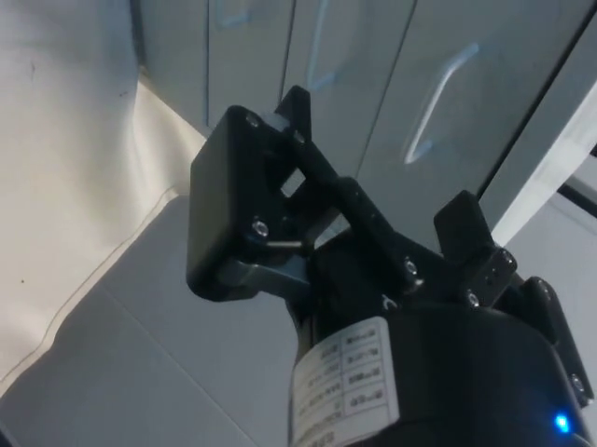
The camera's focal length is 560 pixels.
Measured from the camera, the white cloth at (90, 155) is 54 centimetres away.
